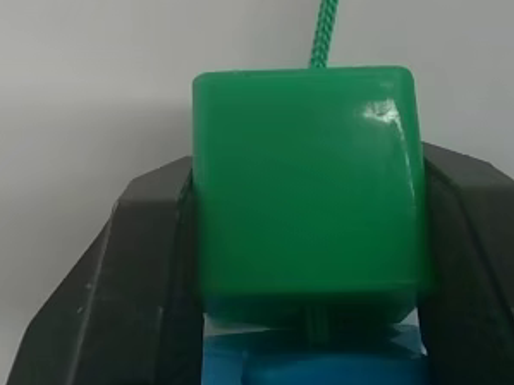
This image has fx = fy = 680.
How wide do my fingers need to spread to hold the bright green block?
2.7 centimeters

